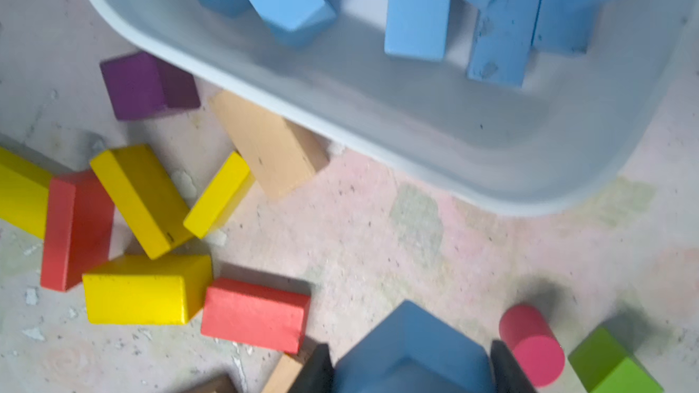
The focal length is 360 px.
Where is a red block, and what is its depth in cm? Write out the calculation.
Location: (78, 215)
Edges: (72, 286), (84, 171)
Size in pixels = sqrt((84 - 72)**2 + (286 - 171)**2) = 116 px
Physical size ~ 6.2 cm
Depth = focal length * physical size / size in pixels = 360 * 6.2 / 116 = 19.2 cm
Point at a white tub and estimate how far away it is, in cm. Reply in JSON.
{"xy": [444, 127], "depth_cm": 20.8}
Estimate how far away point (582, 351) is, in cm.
22.2
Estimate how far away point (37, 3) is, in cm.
20.6
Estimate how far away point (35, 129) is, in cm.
21.5
